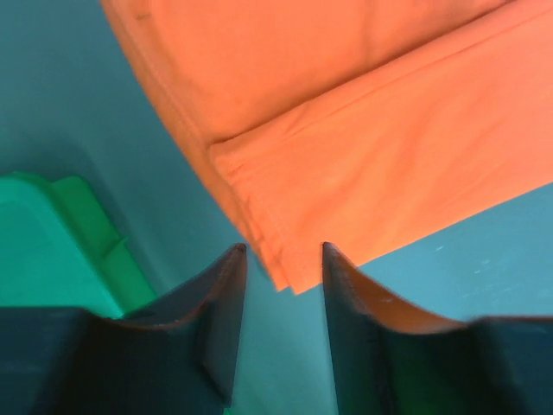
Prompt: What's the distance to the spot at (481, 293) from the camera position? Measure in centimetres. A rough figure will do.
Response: The spot at (481, 293) sits about 27 cm away.

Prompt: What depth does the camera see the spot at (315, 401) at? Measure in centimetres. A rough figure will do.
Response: Approximately 30 cm.

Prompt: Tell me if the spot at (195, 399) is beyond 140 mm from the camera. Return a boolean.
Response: false

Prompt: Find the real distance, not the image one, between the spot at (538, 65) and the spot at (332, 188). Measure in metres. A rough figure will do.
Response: I'd say 0.14 m.

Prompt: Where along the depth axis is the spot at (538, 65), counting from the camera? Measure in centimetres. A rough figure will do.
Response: Roughly 20 cm.

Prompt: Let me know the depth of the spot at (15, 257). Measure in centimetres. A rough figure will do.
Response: Approximately 24 cm.

